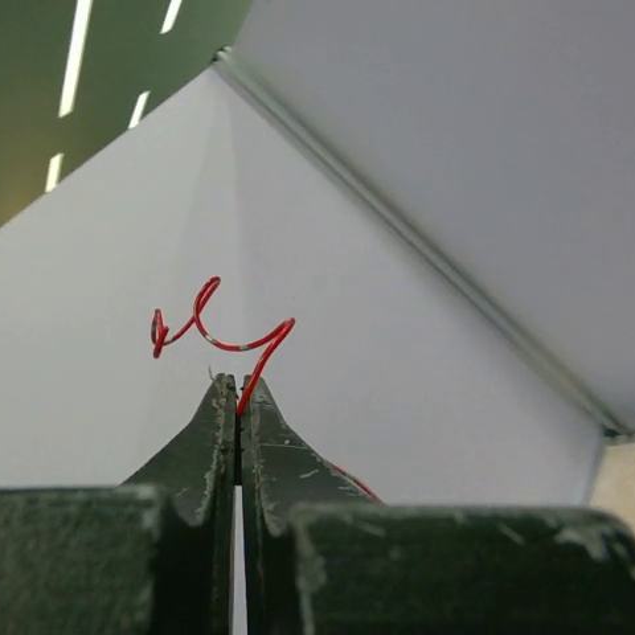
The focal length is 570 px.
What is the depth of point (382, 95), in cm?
85.3
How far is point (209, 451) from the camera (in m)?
0.09
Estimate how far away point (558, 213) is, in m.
0.82
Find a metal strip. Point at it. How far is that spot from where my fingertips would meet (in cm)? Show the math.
Where the fingertips would meet: pixel (240, 392), depth ≈ 14.9 cm
Metal strip: pixel (237, 73), depth ≈ 95.6 cm
Ahead = object depth - fingertip depth = 95.6 - 14.9 = 80.7 cm
Right of the fingertips ≈ -0.6 cm
Down from the fingertips ≈ -42.9 cm
Straight-line distance = √(ahead² + right² + down²) = √(80.7² + (-0.6)² + (-42.9)²) = 91.4 cm
